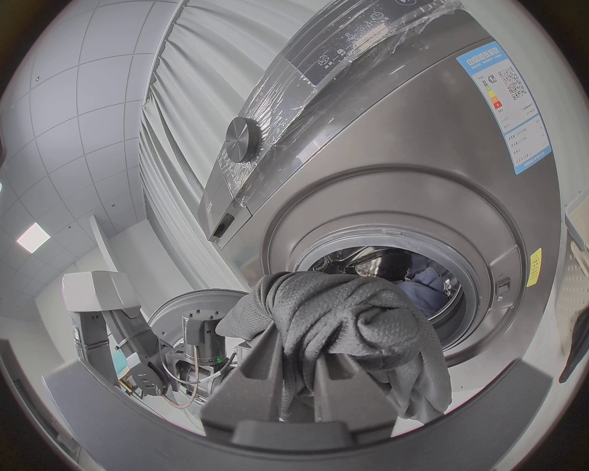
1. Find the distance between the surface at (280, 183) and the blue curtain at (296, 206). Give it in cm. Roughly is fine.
No blue curtain in view, so I can't say.
